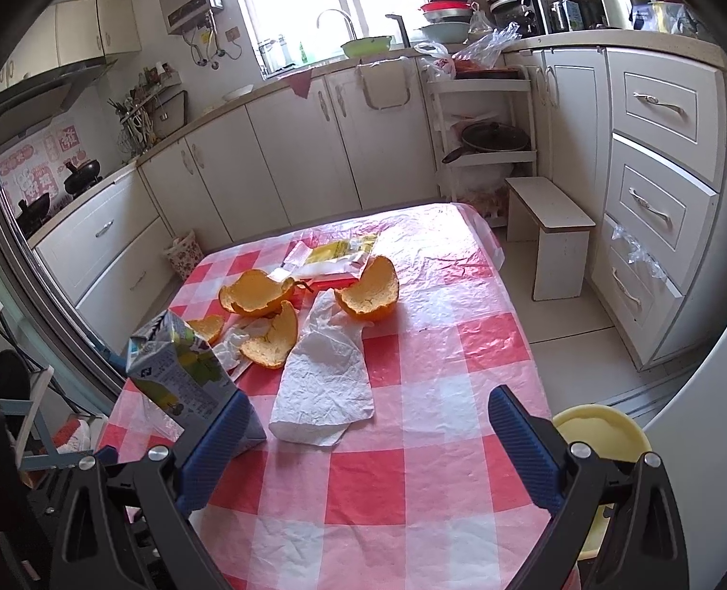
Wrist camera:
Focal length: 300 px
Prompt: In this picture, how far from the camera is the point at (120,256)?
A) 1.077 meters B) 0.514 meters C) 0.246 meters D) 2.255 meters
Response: A) 1.077 meters

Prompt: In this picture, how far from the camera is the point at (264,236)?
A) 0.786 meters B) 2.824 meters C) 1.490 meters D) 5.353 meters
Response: C) 1.490 meters

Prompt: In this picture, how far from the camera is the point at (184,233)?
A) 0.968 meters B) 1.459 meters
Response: B) 1.459 meters

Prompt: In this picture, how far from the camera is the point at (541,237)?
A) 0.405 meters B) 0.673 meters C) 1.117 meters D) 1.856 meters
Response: B) 0.673 meters

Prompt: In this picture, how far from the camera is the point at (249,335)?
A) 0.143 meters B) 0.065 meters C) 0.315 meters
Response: C) 0.315 meters

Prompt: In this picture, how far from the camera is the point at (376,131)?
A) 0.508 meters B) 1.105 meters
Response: B) 1.105 meters

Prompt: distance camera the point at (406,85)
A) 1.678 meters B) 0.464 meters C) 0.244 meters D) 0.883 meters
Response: D) 0.883 meters

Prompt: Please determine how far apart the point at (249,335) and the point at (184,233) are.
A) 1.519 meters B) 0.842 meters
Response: A) 1.519 meters

